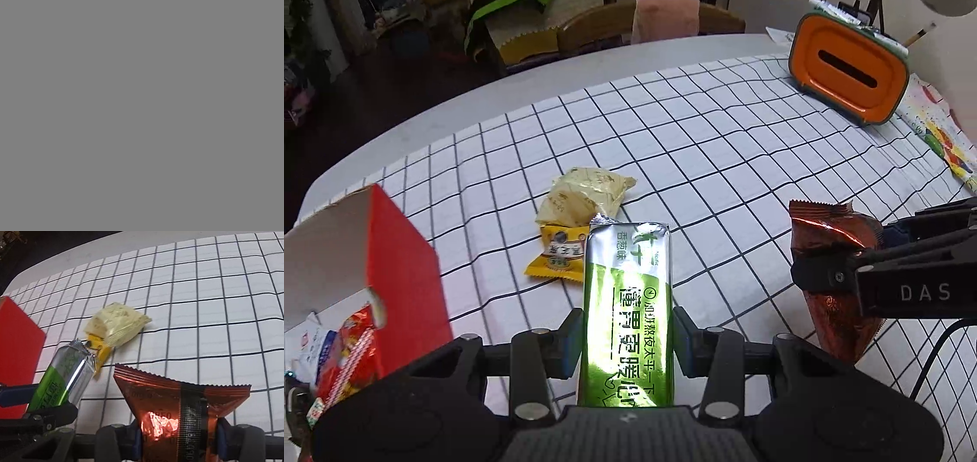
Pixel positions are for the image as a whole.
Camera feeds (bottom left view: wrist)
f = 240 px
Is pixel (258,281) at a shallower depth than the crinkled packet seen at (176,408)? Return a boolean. false
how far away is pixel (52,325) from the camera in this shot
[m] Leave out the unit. 0.413
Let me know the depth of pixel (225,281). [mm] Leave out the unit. 328
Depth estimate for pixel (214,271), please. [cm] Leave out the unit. 34.7
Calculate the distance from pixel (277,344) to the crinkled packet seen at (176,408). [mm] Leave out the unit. 194
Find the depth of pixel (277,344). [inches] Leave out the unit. 9.7
